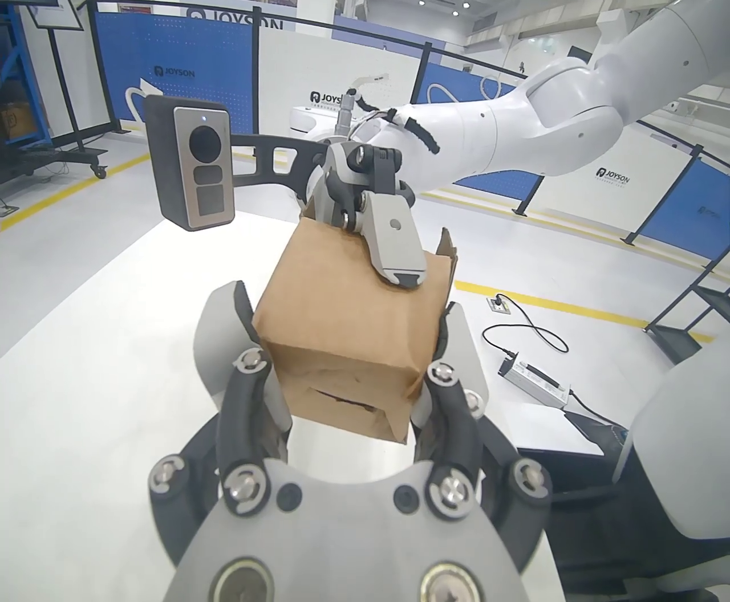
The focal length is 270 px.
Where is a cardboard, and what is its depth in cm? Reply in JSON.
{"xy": [351, 341], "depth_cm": 9.9}
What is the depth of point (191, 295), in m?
0.390
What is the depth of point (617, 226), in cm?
285.4
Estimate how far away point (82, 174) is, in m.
1.854
